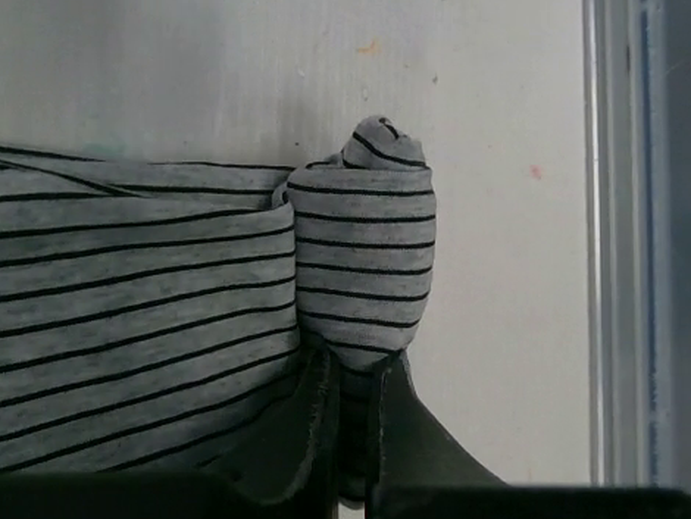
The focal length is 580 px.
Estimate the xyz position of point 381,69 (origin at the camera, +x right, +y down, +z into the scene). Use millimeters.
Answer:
(12, -61, 184)

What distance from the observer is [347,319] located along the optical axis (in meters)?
0.134

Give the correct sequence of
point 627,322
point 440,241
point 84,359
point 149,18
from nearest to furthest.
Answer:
point 84,359, point 149,18, point 440,241, point 627,322

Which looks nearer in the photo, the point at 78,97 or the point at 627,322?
the point at 78,97

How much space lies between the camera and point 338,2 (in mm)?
173

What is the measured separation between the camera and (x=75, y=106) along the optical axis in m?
0.124

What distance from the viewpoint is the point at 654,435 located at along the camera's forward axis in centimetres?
30.2

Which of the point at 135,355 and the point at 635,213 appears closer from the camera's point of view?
the point at 135,355

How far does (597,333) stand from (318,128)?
0.598ft

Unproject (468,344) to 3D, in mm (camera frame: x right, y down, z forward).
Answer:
(45, 31, 206)

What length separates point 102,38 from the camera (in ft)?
0.420

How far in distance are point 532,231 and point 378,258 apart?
129 millimetres

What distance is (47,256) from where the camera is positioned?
109 millimetres

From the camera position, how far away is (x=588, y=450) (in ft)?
0.868

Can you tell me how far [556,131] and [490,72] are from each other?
0.173 ft

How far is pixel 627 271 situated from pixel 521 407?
4.48 inches

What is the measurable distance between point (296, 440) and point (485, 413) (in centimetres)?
14.1

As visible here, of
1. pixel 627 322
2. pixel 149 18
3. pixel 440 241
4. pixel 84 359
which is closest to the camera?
pixel 84 359

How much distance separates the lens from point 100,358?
0.113 metres

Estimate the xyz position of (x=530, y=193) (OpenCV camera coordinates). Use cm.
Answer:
(7.9, -2.8, 23.9)

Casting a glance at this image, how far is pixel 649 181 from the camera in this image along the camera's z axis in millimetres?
311

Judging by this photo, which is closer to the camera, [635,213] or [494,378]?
[494,378]
